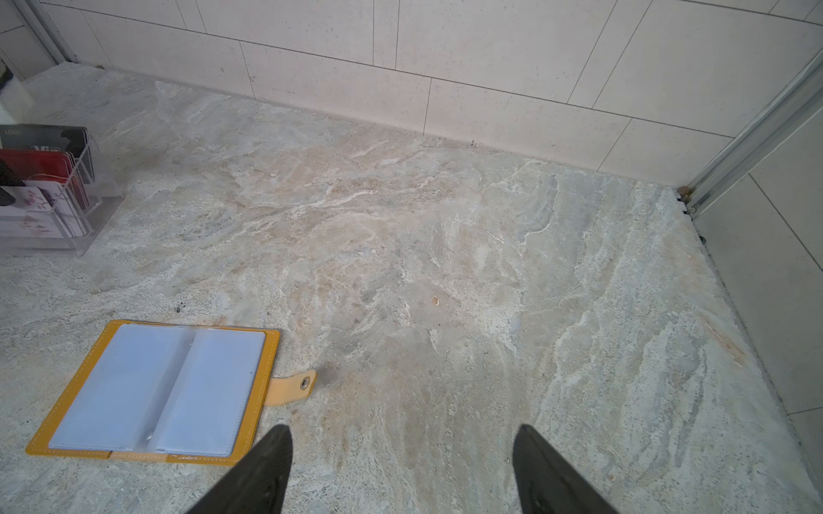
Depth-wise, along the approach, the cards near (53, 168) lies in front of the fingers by 265 mm.
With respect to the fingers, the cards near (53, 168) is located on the left.
